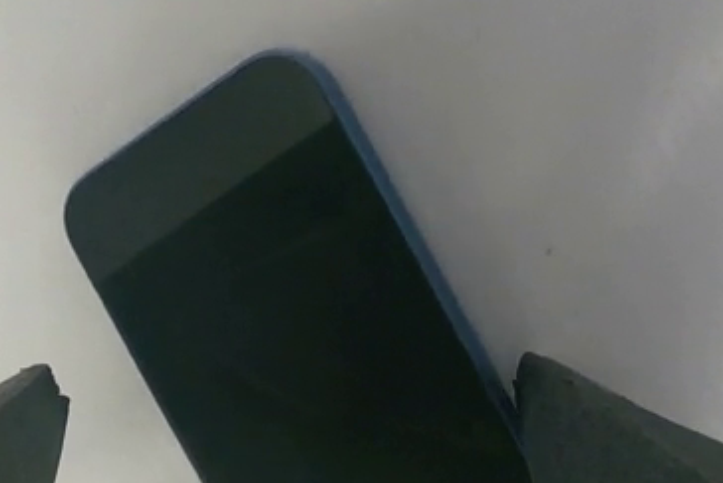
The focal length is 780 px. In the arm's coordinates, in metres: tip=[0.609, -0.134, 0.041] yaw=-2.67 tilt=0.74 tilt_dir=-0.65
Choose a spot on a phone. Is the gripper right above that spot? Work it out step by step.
Phone: at (285, 376)
Where the gripper would land: (312, 355)
Error right in the image ≈ -0.006 m
Error up in the image ≈ -0.006 m
Image right, in the arm's axes = (cos(yaw), sin(yaw)) = (cos(-2.67), sin(-2.67)) = (-0.891, -0.454)
Image up, in the arm's axes = (-sin(yaw), cos(yaw)) = (0.454, -0.891)
Move = error right × image right + error up × image up = -0.006 × (-0.891, -0.454) + (-0.006) × (0.454, -0.891) = (0.003, 0.008) m
Target = tip + move = (0.609, -0.134) + (0.003, 0.008) = (0.612, -0.126) m
Distance to move = √(0.003² + 0.008²) = 0.009 m
Lined up (within 0.02 m)? 0.009 < 0.02, so yes
